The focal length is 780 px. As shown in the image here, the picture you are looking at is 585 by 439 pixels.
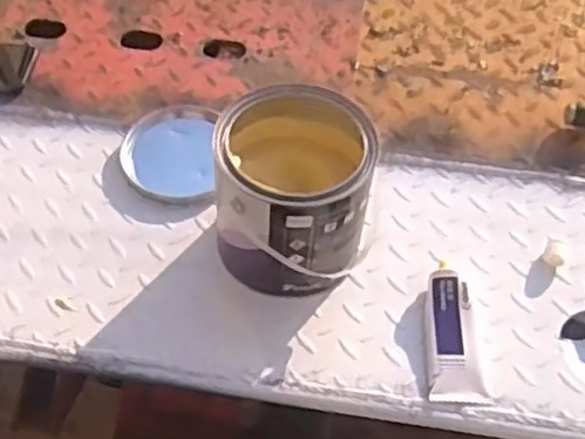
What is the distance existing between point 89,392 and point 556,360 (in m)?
1.131

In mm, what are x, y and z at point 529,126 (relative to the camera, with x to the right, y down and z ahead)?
(284, -112, 943)

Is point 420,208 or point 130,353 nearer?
point 130,353

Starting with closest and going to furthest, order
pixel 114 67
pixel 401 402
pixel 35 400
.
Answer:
pixel 401 402 → pixel 114 67 → pixel 35 400

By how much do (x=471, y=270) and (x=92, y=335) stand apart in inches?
15.42

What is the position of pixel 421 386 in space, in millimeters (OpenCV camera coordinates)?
(120, 156, 731)

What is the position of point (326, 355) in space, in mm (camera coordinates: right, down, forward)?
(33, 130, 751)

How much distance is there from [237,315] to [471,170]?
1.076 feet

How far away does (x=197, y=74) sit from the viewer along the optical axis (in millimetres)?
976

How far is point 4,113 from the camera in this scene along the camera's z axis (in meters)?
0.926

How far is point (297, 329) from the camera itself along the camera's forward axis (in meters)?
0.764

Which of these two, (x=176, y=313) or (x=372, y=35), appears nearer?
(x=176, y=313)

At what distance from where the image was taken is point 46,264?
796mm

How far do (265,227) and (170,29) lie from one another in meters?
0.434

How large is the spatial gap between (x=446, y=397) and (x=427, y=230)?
195 mm

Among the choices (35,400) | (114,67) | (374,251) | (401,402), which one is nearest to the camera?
(401,402)

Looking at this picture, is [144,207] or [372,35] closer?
[144,207]

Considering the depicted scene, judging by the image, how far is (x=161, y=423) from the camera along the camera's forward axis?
1.216 meters

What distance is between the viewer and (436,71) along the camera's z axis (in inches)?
39.07

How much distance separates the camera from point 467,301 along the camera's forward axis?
76.3cm

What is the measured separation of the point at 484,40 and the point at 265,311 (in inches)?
19.67

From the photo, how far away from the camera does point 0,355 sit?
0.740m

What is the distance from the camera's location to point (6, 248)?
80.5 centimetres
